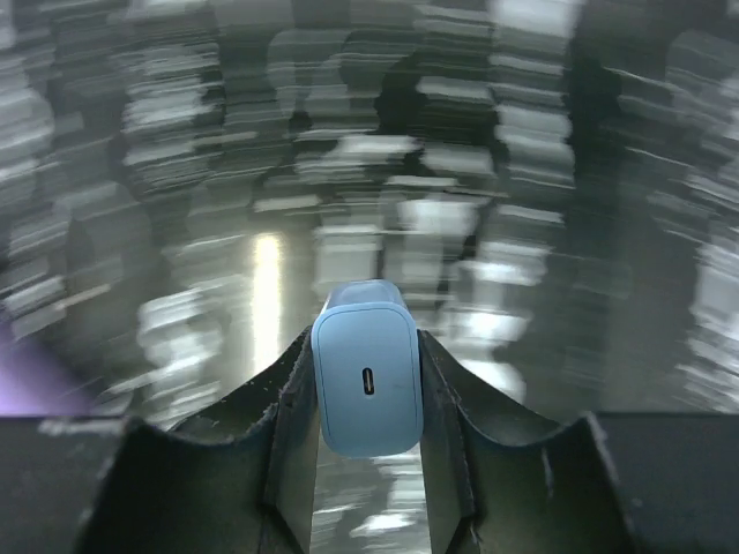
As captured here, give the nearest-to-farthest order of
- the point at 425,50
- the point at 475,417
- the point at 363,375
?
1. the point at 475,417
2. the point at 363,375
3. the point at 425,50

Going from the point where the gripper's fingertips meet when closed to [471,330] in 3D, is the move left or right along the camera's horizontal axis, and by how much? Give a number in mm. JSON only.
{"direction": "right", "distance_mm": 52}

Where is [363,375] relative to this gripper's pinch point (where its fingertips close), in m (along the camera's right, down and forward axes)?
(-0.001, 0.005, -0.030)

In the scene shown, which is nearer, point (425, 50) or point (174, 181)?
point (425, 50)

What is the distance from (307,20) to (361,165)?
2.98 inches

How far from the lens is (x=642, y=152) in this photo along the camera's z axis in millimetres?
214

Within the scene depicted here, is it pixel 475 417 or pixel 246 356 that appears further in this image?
pixel 246 356

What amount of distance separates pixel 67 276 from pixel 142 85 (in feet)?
0.377

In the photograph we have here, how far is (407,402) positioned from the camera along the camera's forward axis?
0.392 feet

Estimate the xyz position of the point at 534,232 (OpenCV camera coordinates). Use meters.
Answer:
(0.079, -0.025, 0.224)

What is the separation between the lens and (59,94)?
0.240 m

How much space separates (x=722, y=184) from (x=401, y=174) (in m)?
0.152

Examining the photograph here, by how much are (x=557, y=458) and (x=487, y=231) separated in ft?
0.632

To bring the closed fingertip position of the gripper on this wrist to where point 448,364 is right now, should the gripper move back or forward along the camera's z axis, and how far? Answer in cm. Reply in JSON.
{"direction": "back", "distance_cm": 3.8}

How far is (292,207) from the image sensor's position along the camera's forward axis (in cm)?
23.6

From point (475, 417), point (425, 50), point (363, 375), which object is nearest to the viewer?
point (475, 417)

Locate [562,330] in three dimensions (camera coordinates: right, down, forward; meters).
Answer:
(0.096, 0.025, 0.230)

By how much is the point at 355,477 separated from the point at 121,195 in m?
0.202

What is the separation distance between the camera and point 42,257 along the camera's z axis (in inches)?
10.05

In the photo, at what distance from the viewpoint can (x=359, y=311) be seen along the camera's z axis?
11.8 cm

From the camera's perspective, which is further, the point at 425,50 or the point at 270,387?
the point at 425,50

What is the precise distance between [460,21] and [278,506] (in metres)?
0.220

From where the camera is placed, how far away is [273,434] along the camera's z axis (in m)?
0.074

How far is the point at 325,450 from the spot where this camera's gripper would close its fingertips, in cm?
13.2

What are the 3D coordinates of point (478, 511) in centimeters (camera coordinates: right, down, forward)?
(1.5, 3.3, 6.4)

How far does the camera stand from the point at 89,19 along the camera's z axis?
0.233m

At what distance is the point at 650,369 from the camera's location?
8.97 inches
